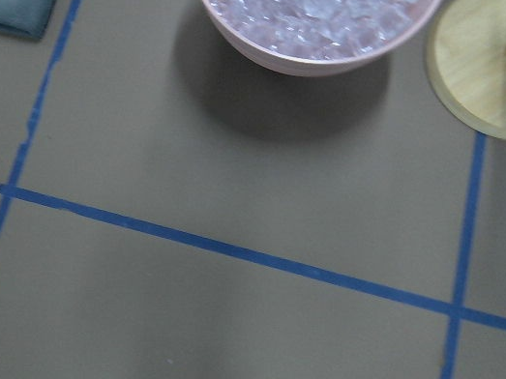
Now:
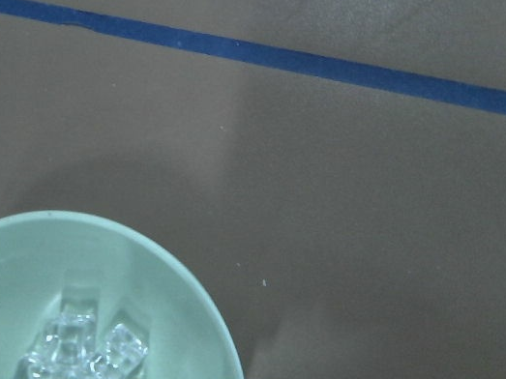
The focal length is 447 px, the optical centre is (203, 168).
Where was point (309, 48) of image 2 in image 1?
[193, 231]
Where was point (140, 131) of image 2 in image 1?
[101, 273]
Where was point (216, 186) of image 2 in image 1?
[143, 305]
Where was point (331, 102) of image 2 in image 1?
[203, 260]
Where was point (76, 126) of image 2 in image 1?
[64, 269]
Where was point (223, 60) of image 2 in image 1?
[148, 235]
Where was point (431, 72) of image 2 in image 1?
[252, 246]
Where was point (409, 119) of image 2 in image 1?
[241, 271]
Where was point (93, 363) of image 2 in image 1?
out of view
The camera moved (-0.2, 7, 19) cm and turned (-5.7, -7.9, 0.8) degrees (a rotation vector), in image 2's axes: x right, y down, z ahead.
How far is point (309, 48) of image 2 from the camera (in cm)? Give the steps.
Same point in image 1: (193, 231)
Lens distortion: small
Without the rotation = (193, 231) rotated by (5.7, 7.9, -0.8) degrees = (255, 186)
Parallax in y = 186 − 48 = 138 px
Pixels from centre = 186 − 168 = 18 px
Depth = (focal length × move down − pixels from centre × move ahead) / parallax = (447 × 7 − 18 × 19) / 138 = (3129 − 342) / 138 = 2787 / 138 = 20.2 cm
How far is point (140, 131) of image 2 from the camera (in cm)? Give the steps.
Same point in image 1: (101, 273)
Lens distortion: small
Without the rotation = (101, 273) rotated by (5.7, 7.9, -0.8) degrees = (167, 226)
Parallax in y = 226 − 131 = 95 px
Pixels from centre = 226 − 168 = 58 px
Depth = (focal length × move down − pixels from centre × move ahead) / parallax = (447 × 7 − 58 × 19) / 95 = (3129 − 1102) / 95 = 2027 / 95 = 21.3 cm
